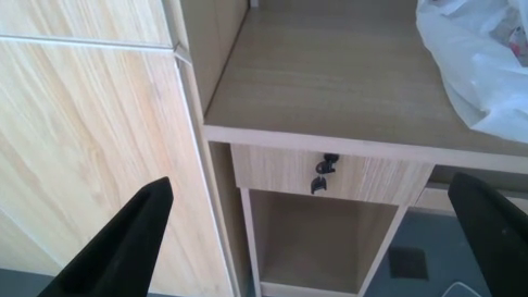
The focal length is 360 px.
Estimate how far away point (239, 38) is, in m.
0.573
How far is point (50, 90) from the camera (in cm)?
42.7
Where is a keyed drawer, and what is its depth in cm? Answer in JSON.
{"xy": [374, 180], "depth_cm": 51.9}
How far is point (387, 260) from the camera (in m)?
1.088
